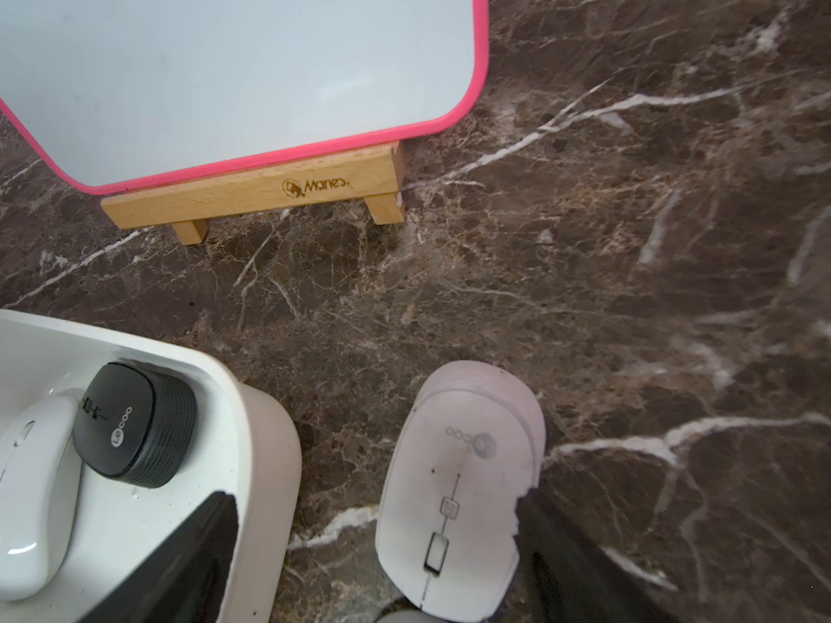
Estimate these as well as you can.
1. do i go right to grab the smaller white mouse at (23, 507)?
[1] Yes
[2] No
[2] No
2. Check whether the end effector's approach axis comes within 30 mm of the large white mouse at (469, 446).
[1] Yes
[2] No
[2] No
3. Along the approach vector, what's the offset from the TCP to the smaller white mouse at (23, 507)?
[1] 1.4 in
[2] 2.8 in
[2] 2.8 in
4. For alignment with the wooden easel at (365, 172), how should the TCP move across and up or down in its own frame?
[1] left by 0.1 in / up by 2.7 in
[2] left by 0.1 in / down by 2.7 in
[1] left by 0.1 in / up by 2.7 in
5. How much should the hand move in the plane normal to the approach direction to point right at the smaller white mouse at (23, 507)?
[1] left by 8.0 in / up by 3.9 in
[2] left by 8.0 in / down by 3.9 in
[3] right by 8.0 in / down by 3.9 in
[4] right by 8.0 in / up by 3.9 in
[2] left by 8.0 in / down by 3.9 in
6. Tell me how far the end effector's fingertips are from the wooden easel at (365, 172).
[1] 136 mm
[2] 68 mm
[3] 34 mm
[1] 136 mm
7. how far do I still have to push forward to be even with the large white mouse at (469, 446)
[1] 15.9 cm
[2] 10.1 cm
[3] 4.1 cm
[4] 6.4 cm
[3] 4.1 cm
